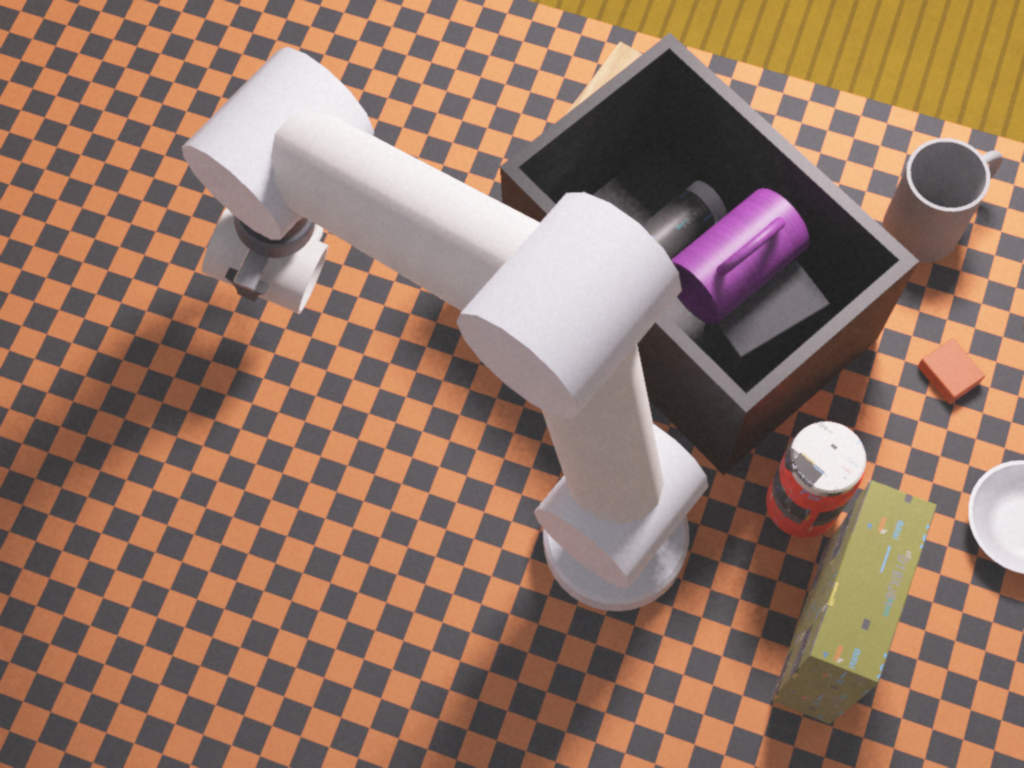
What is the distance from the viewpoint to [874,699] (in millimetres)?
1289

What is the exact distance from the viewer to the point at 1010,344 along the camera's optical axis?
4.595 feet

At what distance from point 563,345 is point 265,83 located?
13.79 inches

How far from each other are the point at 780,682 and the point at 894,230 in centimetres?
44.4

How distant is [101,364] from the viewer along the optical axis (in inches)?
55.77

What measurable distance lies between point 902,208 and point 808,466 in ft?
0.98

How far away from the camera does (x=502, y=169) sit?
1288mm

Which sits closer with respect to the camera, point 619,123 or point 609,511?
point 609,511

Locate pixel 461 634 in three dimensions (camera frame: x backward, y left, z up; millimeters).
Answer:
(-1317, 44, -219)

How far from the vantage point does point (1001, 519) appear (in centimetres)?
133.8

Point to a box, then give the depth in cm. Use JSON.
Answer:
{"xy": [766, 326], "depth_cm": 130.7}

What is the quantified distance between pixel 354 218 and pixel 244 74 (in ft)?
1.86

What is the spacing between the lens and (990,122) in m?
2.48

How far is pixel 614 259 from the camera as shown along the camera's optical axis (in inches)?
35.63

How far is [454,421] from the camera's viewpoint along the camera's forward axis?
1388mm

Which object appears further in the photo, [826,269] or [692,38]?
[692,38]

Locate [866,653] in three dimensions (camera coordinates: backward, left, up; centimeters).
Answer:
(-109.7, -25.9, -19.7)
